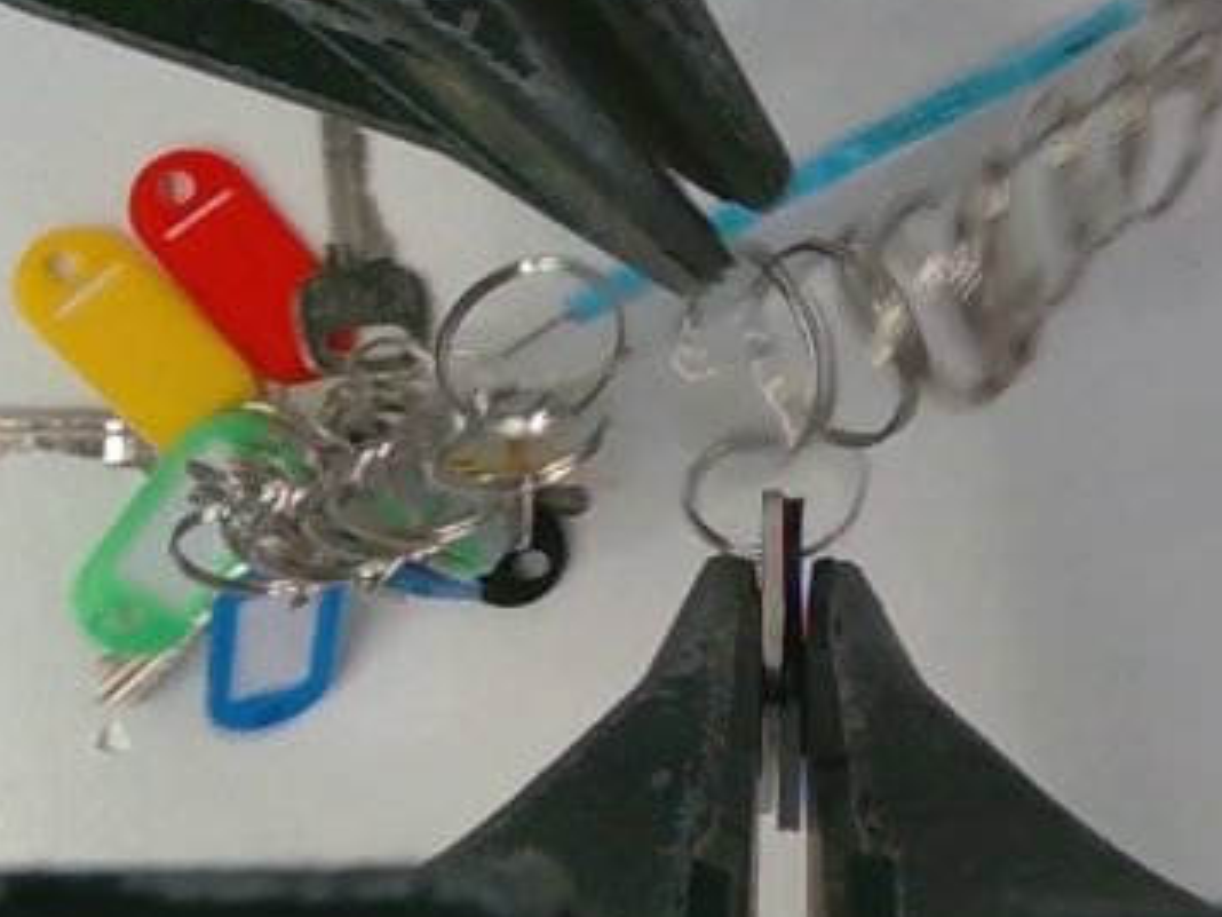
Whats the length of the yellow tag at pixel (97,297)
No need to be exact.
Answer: 4 centimeters
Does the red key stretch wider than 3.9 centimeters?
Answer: No
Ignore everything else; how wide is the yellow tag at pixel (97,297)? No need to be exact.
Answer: 2 centimeters
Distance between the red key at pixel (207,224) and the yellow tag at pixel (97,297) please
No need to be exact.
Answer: 2 centimeters
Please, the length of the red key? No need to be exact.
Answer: 4 centimeters
